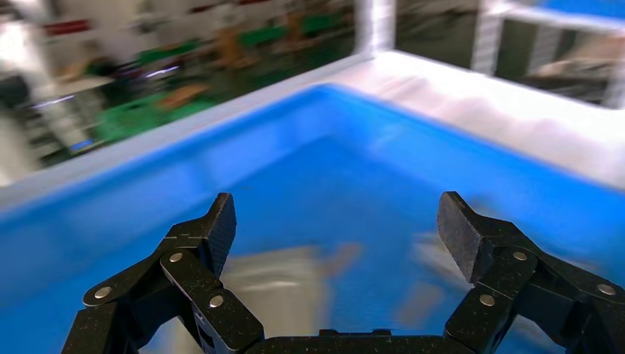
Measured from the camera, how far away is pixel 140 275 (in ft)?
0.328

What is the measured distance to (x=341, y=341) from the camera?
2.86 inches

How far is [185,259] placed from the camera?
0.105 metres

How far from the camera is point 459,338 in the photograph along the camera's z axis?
74 millimetres

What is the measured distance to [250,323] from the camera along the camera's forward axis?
8.0 centimetres

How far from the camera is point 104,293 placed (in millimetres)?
93

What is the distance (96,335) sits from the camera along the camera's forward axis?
79mm

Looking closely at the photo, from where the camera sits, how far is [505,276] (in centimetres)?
9.4
